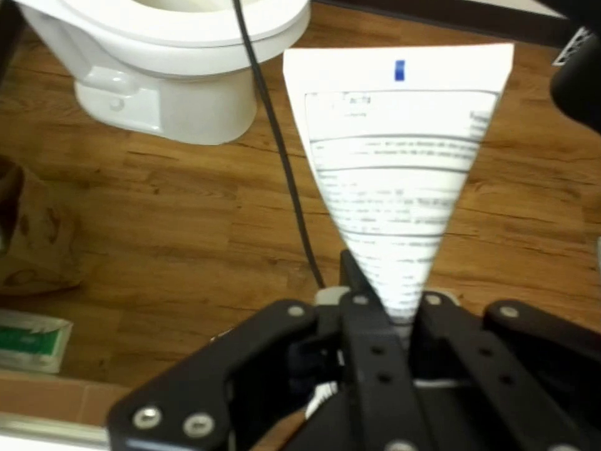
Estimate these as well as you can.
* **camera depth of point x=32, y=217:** 88 cm
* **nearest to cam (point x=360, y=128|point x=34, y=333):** point x=360, y=128
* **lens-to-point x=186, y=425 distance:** 8 cm
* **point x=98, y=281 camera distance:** 107 cm
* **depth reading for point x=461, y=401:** 9 cm
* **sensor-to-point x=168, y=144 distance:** 123 cm
